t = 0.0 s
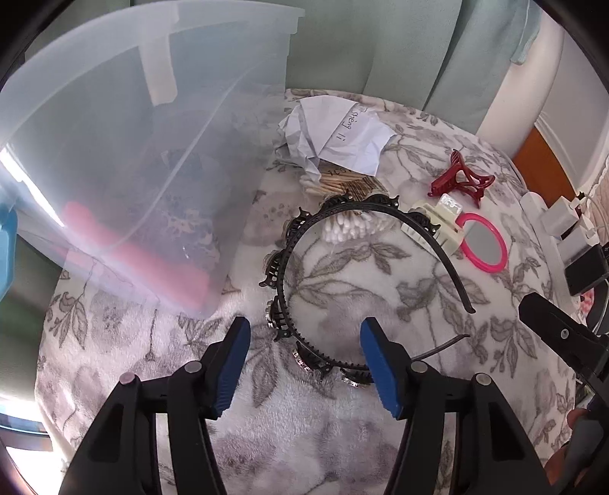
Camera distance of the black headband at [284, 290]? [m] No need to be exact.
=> 0.16 m
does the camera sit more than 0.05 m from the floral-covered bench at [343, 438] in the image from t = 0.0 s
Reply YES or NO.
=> YES
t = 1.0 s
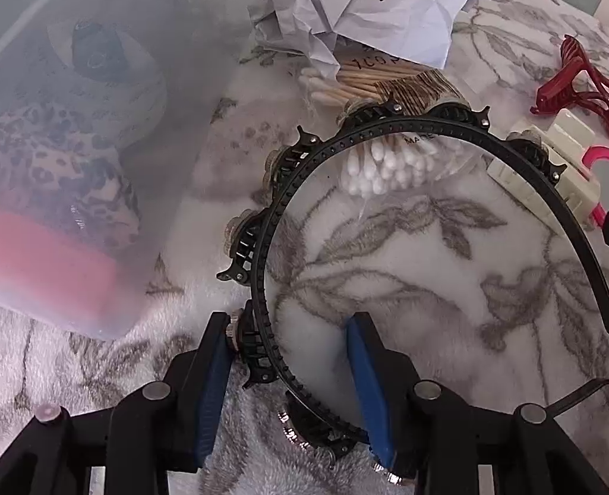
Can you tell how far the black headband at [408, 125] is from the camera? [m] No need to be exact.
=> 0.12 m
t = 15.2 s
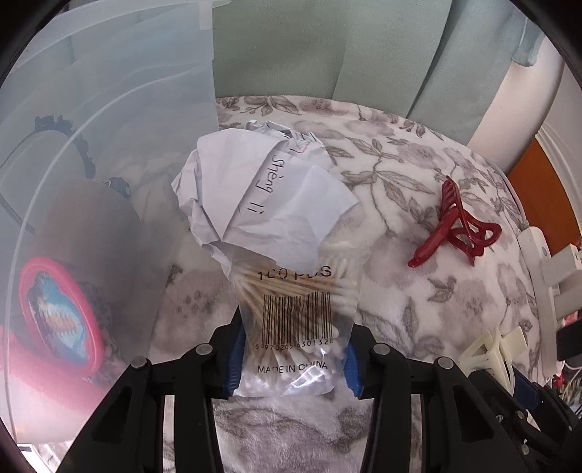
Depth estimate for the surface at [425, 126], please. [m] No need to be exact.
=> 0.25 m
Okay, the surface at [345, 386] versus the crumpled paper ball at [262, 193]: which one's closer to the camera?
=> the crumpled paper ball at [262, 193]
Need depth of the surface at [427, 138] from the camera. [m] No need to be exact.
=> 0.25 m
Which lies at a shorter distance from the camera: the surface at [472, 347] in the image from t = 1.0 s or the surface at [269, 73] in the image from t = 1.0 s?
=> the surface at [472, 347] in the image from t = 1.0 s
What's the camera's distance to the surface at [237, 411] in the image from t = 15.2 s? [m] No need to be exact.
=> 0.10 m
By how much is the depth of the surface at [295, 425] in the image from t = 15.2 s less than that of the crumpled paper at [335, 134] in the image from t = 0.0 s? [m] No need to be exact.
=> 0.06 m
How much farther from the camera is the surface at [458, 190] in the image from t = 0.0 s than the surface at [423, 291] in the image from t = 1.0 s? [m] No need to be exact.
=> 0.09 m
